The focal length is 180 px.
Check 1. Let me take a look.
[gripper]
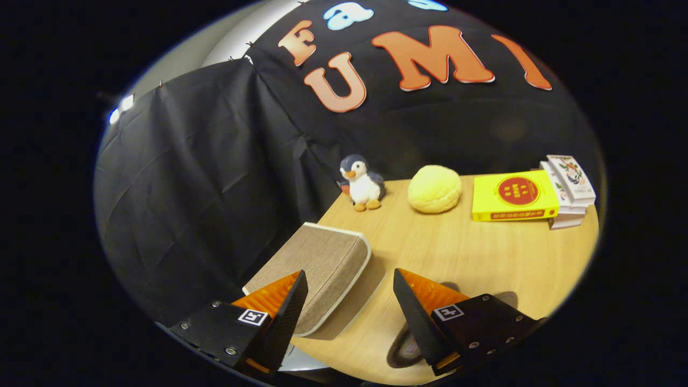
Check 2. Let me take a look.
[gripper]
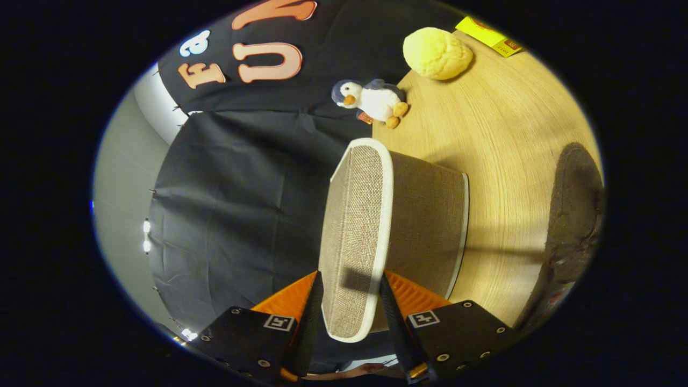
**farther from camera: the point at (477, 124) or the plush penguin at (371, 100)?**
The plush penguin at (371, 100).

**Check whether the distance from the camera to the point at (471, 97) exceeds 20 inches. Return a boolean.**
False

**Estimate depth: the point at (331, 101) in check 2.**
32.6 inches.

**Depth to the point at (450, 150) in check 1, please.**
23.3 inches.

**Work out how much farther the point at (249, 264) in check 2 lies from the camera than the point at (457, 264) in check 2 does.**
21.3 inches.

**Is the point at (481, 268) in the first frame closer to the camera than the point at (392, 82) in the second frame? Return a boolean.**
True

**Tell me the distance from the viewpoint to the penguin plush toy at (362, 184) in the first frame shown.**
25.1 inches.

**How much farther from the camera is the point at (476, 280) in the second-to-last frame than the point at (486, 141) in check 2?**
2.9 inches.

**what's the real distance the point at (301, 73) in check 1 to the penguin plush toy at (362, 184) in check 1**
29.3 inches.

